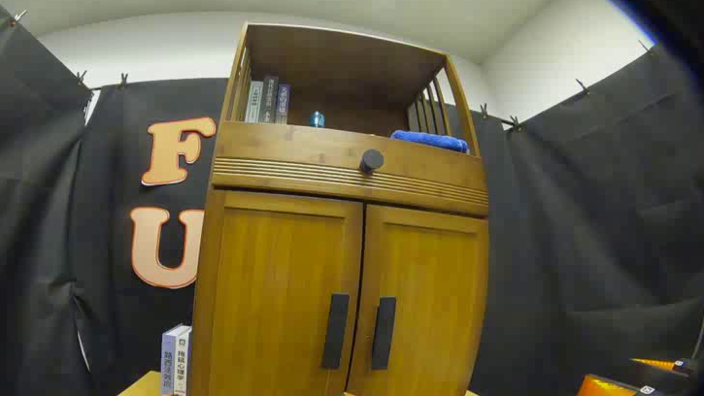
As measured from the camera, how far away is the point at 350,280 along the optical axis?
523mm

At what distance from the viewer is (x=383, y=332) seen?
0.479 metres

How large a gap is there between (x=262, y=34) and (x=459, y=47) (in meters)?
2.136

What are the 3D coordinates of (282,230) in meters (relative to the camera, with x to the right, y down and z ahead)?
(-0.119, 0.063, 0.518)

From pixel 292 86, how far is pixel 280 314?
0.857 meters

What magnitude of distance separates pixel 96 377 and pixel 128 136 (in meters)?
1.148

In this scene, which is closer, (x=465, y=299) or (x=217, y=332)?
(x=217, y=332)

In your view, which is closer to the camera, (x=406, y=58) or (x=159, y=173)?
(x=406, y=58)

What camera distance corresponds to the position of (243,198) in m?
0.515

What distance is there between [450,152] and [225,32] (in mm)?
1454

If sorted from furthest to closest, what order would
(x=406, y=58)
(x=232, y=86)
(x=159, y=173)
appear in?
(x=159, y=173) → (x=406, y=58) → (x=232, y=86)

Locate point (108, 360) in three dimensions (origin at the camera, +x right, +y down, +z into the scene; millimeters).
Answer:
(-913, 706, 763)

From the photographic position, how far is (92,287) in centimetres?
80.4

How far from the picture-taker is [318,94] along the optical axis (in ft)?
3.475

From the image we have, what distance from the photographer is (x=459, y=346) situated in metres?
0.537

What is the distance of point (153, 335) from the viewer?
84.6 centimetres

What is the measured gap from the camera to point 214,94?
1166 mm

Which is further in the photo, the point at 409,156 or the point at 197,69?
the point at 197,69

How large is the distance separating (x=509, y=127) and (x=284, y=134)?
131.5cm

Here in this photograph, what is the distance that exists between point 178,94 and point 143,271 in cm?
85.9

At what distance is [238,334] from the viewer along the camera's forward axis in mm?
446

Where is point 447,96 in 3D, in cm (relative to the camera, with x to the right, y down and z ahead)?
(46.6, -53.5, 133.8)

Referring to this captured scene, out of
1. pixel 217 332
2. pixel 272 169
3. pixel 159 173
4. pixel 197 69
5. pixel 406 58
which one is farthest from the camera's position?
pixel 197 69
